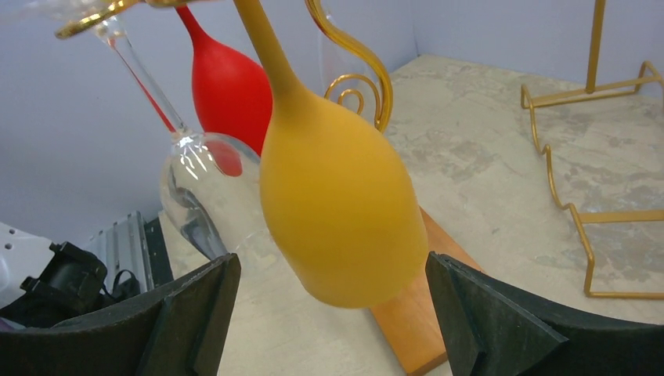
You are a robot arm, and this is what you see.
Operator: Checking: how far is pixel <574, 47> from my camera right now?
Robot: 532 mm
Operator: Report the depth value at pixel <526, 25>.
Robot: 579 mm
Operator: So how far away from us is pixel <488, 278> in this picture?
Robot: 108 mm
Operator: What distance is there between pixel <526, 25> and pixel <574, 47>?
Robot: 89 mm
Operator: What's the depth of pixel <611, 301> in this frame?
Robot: 304 mm
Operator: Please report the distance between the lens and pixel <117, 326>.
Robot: 67 mm
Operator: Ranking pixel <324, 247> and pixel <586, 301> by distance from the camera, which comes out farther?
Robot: pixel <586, 301>
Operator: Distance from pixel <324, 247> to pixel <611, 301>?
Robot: 306 mm
